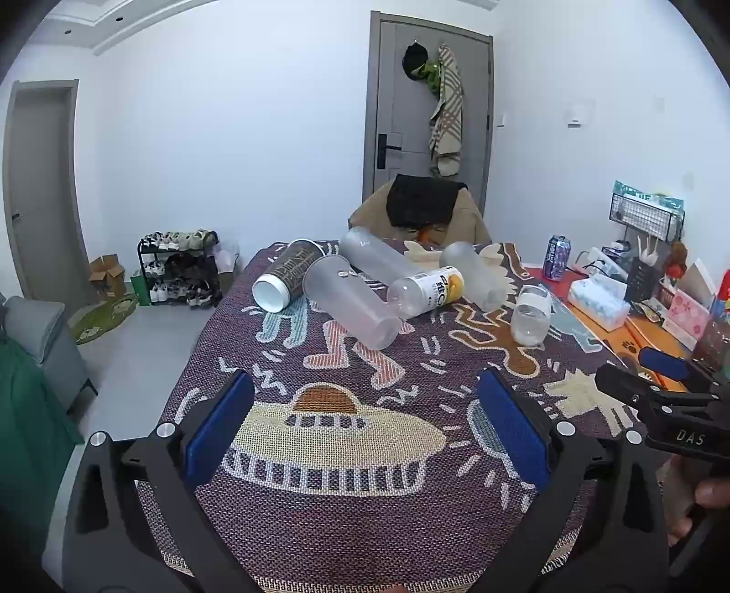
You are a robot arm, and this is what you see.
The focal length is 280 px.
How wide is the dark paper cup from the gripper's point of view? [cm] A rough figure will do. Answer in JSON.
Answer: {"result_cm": 6}
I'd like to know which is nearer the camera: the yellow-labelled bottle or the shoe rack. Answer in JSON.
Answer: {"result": "yellow-labelled bottle"}
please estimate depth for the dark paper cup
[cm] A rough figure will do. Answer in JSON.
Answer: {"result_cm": 42}
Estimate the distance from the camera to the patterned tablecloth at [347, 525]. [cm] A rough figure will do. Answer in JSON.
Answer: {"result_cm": 16}
